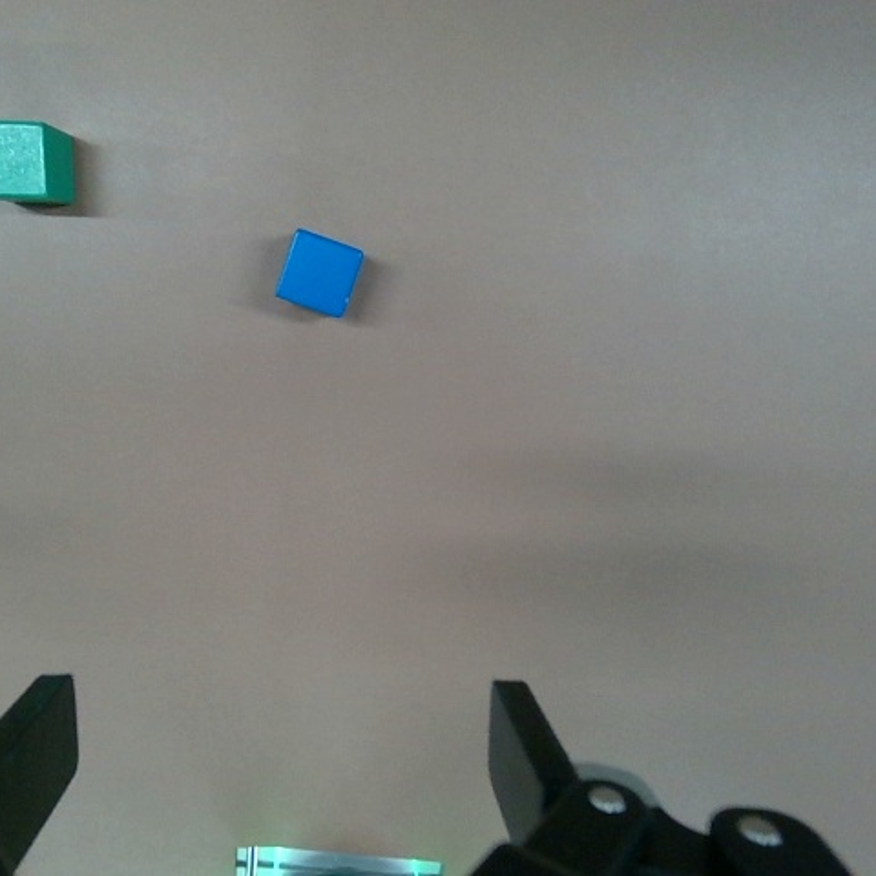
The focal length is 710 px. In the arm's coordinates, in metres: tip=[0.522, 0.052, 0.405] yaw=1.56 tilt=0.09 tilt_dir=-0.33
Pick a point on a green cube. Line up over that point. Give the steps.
Green cube: pixel (22, 156)
Spot straight below the gripper: (333, 410)
Gap right in the image: about -0.208 m
Gap up in the image: about 0.186 m
Image right, in the arm's axes = (cos(yaw), sin(yaw)) = (cos(1.56), sin(1.56)) = (0.011, 1.000)
Image up, in the arm's axes = (-sin(yaw), cos(yaw)) = (-1.000, 0.011)
Move = gap right * image right + gap up * image up = -0.208 * (0.011, 1.000) + 0.186 * (-1.000, 0.011) = (-0.188, -0.206) m
New position = tip + move = (0.522, 0.052) + (-0.188, -0.206) = (0.334, -0.154) m
Length of the move = sqrt((-0.188)^2 + (-0.206)^2) = 0.279 m
Lined up before the move (within 0.02 m)? 0.279 >= 0.02, so no
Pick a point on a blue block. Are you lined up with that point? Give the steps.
Blue block: pixel (322, 265)
Spot straight below the gripper: (333, 410)
Gap right in the image: about -0.005 m
Gap up in the image: about 0.112 m
Image right, in the arm's axes = (cos(yaw), sin(yaw)) = (cos(1.56), sin(1.56)) = (0.011, 1.000)
Image up, in the arm's axes = (-sin(yaw), cos(yaw)) = (-1.000, 0.011)
Move = gap right * image right + gap up * image up = -0.005 * (0.011, 1.000) + 0.112 * (-1.000, 0.011) = (-0.112, -0.004) m
New position = tip + move = (0.522, 0.052) + (-0.112, -0.004) = (0.410, 0.048) m
Length of the move = sqrt((-0.112)^2 + (-0.004)^2) = 0.112 m
Lined up (within 0.02 m)? 0.112 >= 0.02, so no
